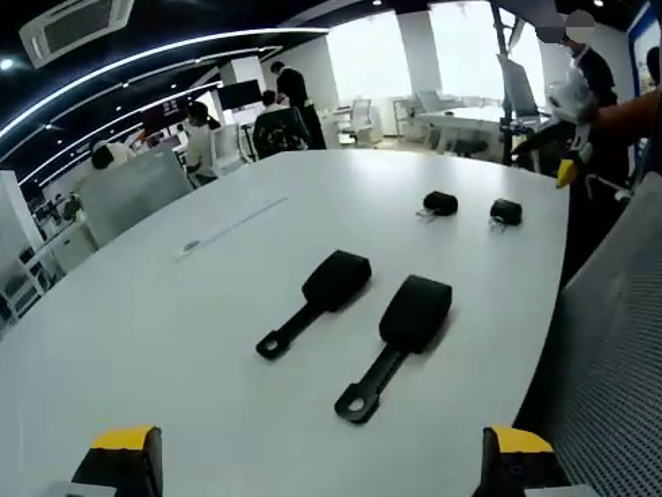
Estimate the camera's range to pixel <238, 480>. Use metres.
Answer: It's 0.158 metres away.
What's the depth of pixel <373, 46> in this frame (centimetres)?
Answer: It's about 356.8 centimetres away.
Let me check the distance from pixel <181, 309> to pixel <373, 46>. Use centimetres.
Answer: It's about 462.8 centimetres.
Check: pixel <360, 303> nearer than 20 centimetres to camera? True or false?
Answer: false
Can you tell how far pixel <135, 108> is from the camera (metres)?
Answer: Estimated at 4.479 metres.
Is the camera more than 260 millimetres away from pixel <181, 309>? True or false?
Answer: true
